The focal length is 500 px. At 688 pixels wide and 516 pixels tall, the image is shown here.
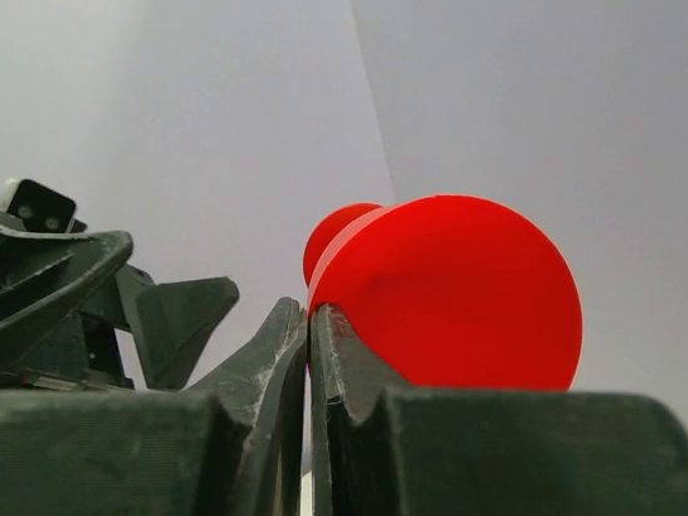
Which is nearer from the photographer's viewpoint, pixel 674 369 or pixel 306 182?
pixel 674 369

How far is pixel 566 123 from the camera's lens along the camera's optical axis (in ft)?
1.93

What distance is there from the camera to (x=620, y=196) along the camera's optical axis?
1.888ft

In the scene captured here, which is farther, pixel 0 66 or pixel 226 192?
pixel 226 192

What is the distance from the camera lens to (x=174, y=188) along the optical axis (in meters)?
0.66

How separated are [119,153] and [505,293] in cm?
59.2

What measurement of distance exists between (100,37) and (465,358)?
24.52 inches

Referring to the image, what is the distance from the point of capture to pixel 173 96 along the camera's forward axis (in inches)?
25.34

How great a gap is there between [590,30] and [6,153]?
66.0 cm

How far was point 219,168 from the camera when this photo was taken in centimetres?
69.5

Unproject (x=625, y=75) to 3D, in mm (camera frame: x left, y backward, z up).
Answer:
(-289, -518, 188)

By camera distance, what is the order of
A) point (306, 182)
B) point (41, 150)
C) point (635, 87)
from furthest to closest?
point (306, 182) > point (41, 150) > point (635, 87)

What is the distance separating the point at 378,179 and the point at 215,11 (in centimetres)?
37.2

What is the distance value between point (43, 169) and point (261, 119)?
30.0cm

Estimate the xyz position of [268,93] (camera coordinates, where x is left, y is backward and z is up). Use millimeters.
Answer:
(112, -722, 242)

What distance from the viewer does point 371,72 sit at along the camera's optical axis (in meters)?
0.81

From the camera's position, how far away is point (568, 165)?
0.61 meters

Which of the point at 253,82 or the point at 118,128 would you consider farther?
the point at 253,82

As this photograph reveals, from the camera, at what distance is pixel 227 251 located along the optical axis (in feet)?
2.38

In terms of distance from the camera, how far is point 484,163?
70.8 centimetres

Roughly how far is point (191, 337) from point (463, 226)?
16.7cm

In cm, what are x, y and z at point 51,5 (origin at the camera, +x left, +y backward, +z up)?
(34.1, -55.1, 29.4)

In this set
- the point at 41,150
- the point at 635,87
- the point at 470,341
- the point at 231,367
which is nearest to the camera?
the point at 231,367
